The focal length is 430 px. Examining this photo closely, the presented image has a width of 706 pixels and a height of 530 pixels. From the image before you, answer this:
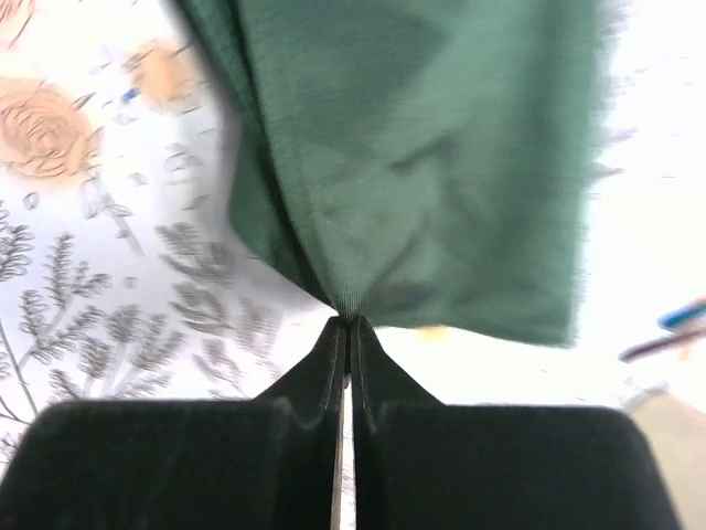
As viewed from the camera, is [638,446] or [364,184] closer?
[638,446]

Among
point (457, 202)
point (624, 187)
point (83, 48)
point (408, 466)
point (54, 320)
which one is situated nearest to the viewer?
point (408, 466)

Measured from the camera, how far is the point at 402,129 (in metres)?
0.165

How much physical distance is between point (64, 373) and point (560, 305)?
0.197m

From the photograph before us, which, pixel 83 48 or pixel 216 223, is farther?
pixel 216 223

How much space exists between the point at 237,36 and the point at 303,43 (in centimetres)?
2.1

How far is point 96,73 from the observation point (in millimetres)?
121

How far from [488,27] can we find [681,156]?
0.158 metres

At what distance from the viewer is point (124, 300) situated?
15.0cm

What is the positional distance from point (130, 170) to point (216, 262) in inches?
1.64

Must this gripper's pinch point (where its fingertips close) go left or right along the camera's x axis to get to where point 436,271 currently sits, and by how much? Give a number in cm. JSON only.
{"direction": "right", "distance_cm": 3.7}

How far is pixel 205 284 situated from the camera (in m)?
0.160

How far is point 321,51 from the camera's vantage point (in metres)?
0.143

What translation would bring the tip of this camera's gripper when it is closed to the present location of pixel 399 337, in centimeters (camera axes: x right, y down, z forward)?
(2.4, 1.3, 6.0)

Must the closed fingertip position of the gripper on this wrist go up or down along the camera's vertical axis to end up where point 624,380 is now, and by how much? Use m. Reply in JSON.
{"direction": "down", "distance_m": 0.063}

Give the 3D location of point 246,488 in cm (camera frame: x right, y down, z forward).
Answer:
(-0.7, 1.5, 3.0)

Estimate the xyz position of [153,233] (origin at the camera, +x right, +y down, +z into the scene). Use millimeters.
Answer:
(-67, -12, 145)

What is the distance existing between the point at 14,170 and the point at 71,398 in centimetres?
8.2

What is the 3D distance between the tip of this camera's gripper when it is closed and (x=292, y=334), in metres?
0.043

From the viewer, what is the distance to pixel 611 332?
286mm

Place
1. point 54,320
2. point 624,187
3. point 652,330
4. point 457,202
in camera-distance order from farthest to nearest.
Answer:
point 652,330 → point 624,187 → point 457,202 → point 54,320

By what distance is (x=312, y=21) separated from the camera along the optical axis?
0.453ft

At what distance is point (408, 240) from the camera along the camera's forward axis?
17.9cm

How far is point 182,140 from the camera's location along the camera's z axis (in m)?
0.137

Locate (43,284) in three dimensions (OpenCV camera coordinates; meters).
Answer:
(-0.099, 0.005, 0.137)

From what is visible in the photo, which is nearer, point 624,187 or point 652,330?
point 624,187

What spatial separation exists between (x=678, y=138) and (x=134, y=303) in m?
0.282
